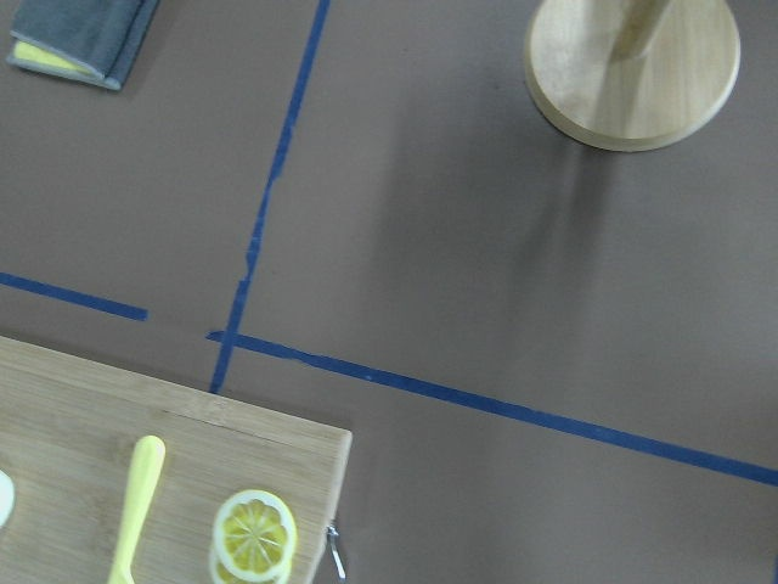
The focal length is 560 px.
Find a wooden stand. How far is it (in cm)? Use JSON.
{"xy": [632, 67], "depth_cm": 40.4}
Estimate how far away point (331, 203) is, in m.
0.432
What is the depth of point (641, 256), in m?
0.392
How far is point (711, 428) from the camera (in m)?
0.369
